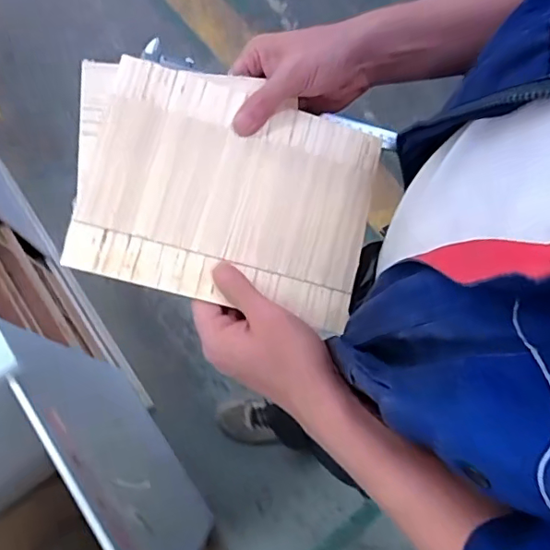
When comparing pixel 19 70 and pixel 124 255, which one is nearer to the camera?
pixel 124 255

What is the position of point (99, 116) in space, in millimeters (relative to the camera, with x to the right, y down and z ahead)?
(-138, -124, 411)

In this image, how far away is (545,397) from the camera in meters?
0.237

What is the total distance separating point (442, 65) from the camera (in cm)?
44.0

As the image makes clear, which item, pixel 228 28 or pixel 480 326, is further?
pixel 228 28

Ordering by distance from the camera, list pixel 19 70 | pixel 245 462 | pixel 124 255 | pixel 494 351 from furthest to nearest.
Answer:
pixel 19 70 → pixel 245 462 → pixel 124 255 → pixel 494 351

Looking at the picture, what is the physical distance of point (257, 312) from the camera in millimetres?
394

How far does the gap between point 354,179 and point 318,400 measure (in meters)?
0.191

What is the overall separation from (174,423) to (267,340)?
112.7 centimetres

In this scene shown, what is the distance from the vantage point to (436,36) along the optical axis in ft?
1.393

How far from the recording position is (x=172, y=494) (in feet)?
3.669

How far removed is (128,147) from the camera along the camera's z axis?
41.3cm

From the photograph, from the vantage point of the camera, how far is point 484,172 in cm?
31.4

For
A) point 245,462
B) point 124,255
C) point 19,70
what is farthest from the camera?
point 19,70

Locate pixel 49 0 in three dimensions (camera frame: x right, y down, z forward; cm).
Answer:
(-81.1, -98.7, 188.1)

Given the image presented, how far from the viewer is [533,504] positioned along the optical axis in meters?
0.229

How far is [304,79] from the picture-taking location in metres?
0.418

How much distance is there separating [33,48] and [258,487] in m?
1.639

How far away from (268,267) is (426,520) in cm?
21.2

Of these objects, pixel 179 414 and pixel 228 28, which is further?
pixel 228 28

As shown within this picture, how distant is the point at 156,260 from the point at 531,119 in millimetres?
269

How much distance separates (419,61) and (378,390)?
277 millimetres

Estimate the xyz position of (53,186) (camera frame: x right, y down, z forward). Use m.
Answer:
(-0.704, -0.281, 1.667)
